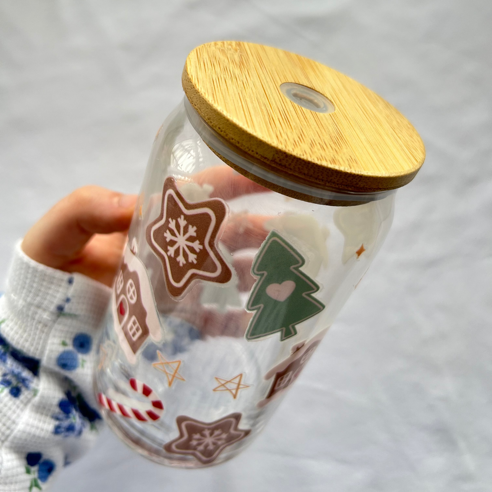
Question: camera distance: the gingerbread house decal located at (134, 306) less than the bamboo lid located at (296, 130)? Reply YES or NO.
Answer: NO

Question: The gingerbread star cookie decal located at (188, 240) is how far from the camera?
Answer: Estimated at 0.199 m.

Question: Depth estimate for the point at (461, 1), please.
Answer: It's roughly 0.294 m from the lens.

Question: What's the z-distance of the point at (105, 20) from the camera?
Answer: 0.316 m or so.

Question: What's the distance between the bamboo lid located at (296, 130) and the gingerbread house decal located at (134, 306)?
Answer: Roughly 0.082 m.

Question: Estimate depth: the point at (398, 1).
Answer: Looks like 0.299 m.

Question: So how far away from us is the point at (52, 58) in this picture?
Answer: Depth: 0.324 m.

